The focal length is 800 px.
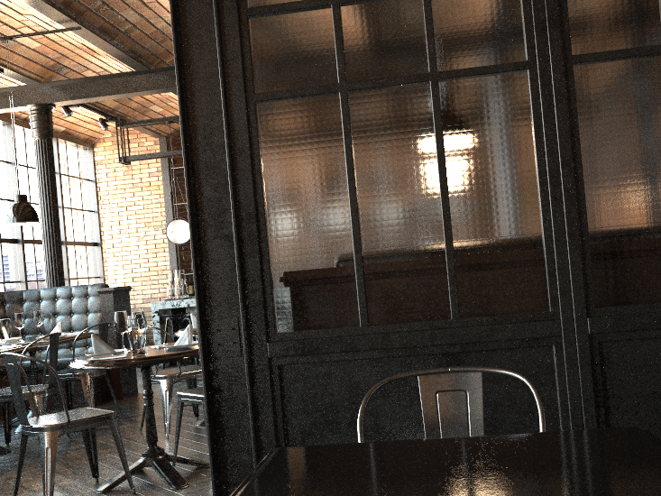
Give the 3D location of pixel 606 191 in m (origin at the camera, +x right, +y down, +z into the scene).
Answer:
(0.91, -0.19, 2.64)

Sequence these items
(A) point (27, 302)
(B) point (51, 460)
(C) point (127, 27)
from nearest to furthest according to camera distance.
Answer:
(B) point (51, 460)
(C) point (127, 27)
(A) point (27, 302)

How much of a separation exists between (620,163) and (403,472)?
61.6 inches

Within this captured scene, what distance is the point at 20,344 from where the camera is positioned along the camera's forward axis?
6640 mm

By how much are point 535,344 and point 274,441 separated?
0.95 meters

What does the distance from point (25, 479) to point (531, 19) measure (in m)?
4.13

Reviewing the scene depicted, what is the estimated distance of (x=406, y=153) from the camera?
2731mm

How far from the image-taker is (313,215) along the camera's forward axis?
2774mm

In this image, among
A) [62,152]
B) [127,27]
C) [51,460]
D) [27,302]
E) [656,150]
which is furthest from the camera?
[62,152]

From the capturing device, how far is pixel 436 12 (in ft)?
8.94

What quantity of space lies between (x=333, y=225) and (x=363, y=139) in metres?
0.31

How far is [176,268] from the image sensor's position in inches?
505

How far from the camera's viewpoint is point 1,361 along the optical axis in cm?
819

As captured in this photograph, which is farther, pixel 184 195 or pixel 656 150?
pixel 184 195

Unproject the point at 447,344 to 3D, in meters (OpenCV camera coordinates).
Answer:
(0.39, 0.32, 2.68)

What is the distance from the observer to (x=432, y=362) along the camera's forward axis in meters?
2.71

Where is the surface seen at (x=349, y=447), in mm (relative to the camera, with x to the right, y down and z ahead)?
(41, 435, 1737)

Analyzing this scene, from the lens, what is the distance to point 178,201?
43.4 feet

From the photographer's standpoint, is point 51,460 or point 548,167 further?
point 51,460

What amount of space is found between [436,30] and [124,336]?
641 cm

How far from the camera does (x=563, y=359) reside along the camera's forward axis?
2636 millimetres

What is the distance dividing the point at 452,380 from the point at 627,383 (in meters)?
0.81

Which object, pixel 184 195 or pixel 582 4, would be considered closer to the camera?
pixel 582 4
